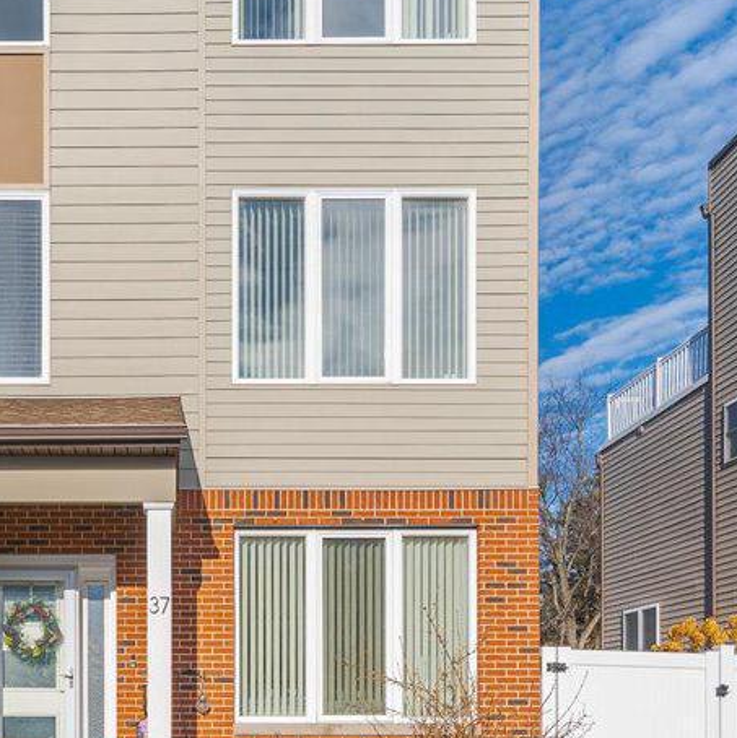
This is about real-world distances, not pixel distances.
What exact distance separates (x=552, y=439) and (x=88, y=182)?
134 feet

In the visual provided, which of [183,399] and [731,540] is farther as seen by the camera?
[731,540]

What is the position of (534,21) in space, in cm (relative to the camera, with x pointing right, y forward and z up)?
(145, 1404, 304)

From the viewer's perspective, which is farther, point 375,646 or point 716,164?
point 716,164

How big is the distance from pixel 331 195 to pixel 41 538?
12.7 ft

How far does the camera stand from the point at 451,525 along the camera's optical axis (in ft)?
45.1

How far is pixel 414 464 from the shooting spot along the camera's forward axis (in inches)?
543

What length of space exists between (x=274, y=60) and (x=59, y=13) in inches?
75.5

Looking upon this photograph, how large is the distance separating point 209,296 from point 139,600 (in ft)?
8.75

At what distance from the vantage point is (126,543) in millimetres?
14053

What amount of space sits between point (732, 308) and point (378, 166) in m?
13.2

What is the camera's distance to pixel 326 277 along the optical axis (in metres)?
13.9

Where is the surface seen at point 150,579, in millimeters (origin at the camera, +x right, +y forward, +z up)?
(-1705, 12796, -1644)

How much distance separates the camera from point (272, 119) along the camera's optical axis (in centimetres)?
1396

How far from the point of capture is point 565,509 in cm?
4951

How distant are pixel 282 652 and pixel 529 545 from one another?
2250 millimetres

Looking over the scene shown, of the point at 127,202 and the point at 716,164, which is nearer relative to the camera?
the point at 127,202

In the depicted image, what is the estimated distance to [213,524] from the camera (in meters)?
13.7

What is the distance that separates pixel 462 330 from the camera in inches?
549

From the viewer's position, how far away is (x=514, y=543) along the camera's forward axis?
44.9ft

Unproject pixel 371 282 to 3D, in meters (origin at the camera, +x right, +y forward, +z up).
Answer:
(0.03, 13.95, 0.75)
